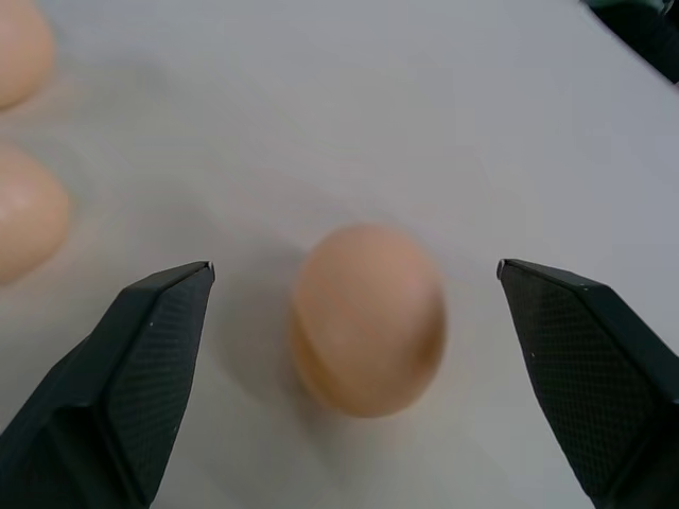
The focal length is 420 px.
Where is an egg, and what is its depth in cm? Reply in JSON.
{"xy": [368, 302], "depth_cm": 10.2}
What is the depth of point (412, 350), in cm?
10.0
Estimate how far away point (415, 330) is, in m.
0.101
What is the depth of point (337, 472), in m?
0.110
